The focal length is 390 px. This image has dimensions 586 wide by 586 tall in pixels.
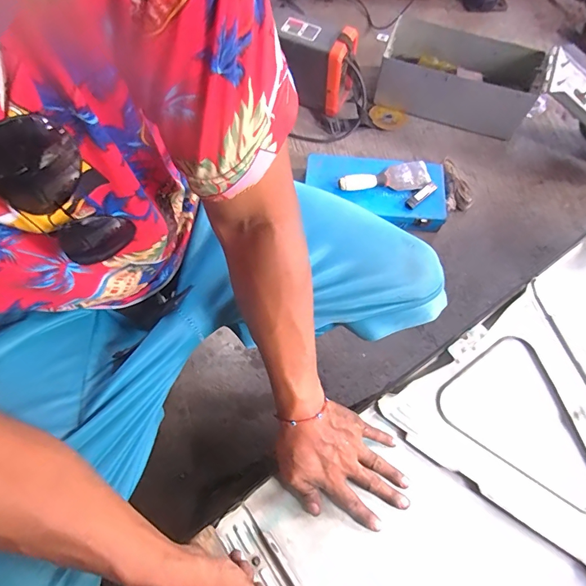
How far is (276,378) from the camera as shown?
0.427 meters

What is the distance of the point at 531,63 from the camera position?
0.897 m

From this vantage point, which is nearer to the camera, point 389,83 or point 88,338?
point 88,338

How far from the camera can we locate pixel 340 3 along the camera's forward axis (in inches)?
46.95

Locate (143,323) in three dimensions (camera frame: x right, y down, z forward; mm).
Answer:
(-186, 39, 496)

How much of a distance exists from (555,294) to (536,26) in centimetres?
101.5

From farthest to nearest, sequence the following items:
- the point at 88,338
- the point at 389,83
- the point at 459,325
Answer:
the point at 389,83, the point at 459,325, the point at 88,338

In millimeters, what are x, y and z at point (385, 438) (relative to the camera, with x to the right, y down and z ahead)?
(125, 196, 513)

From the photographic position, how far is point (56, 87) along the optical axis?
21.5cm

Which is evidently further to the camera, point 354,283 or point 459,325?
point 459,325

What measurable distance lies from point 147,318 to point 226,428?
0.963 feet

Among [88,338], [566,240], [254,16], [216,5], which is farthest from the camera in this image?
[566,240]

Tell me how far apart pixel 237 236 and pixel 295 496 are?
0.341 m

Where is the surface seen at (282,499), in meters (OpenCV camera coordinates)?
(-0.013, 0.265, 0.494)

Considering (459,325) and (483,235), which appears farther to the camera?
(483,235)

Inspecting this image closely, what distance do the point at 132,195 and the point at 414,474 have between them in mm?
476

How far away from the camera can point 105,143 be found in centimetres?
25.3

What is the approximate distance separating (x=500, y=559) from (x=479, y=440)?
0.470 ft

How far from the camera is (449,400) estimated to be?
552 mm

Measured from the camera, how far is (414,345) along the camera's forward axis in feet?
2.486

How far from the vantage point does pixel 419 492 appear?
50.3 cm

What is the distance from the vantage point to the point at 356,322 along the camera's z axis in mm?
510

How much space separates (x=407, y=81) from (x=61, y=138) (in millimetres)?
878
